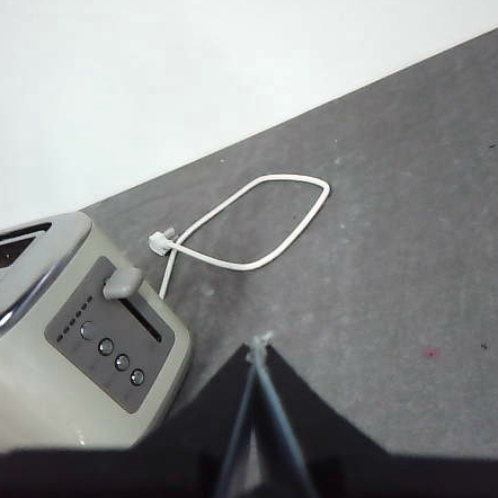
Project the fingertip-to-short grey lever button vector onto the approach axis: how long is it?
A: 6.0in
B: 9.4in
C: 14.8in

B

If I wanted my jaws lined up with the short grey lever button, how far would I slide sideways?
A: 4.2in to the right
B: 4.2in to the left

B

